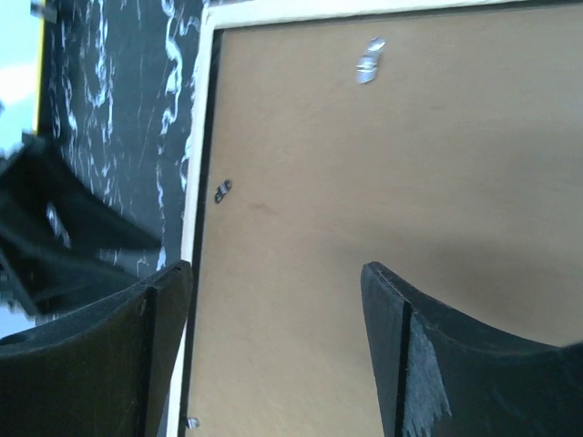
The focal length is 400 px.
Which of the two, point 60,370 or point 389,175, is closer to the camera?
point 60,370

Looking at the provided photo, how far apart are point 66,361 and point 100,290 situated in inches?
10.12

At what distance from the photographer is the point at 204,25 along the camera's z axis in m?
0.290

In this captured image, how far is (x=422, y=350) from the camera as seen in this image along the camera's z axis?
79 millimetres

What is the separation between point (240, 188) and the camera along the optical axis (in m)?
0.279

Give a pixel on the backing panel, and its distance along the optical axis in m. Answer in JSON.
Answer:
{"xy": [455, 164], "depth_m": 0.188}

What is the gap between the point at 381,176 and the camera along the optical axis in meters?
0.211

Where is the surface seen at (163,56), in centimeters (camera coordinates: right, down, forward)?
(-11.1, -14.0, 34.3)

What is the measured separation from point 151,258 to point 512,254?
311mm

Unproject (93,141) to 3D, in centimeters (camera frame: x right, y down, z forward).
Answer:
(-22.4, -8.7, 44.6)

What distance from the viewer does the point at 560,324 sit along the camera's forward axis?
0.160 meters

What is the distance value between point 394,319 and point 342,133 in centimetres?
14.9

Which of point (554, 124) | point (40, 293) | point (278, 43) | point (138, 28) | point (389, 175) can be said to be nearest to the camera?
point (554, 124)

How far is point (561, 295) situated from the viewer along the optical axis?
160 mm

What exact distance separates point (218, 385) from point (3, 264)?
6.97 inches

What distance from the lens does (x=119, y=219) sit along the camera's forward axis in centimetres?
31.4

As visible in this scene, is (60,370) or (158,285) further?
(158,285)

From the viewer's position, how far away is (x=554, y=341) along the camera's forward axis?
0.529 ft
